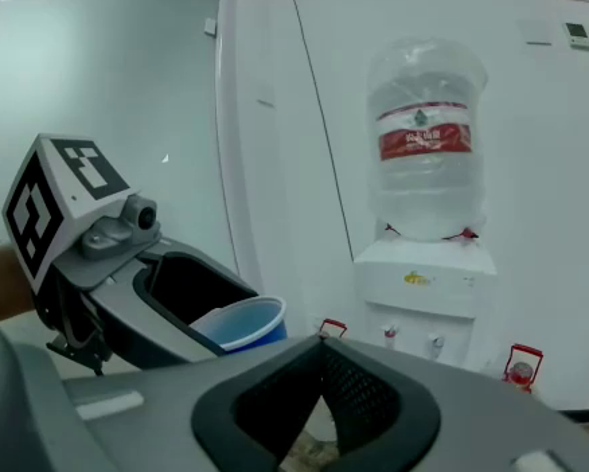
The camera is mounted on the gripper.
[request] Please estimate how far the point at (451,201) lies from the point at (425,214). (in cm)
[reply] Approximately 6.0 centimetres
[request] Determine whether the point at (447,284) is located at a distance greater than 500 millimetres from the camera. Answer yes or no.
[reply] No
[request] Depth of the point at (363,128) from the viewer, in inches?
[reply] Approximately 23.1 inches
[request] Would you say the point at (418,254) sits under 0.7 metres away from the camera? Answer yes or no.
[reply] Yes
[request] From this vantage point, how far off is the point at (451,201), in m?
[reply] Approximately 0.334 metres
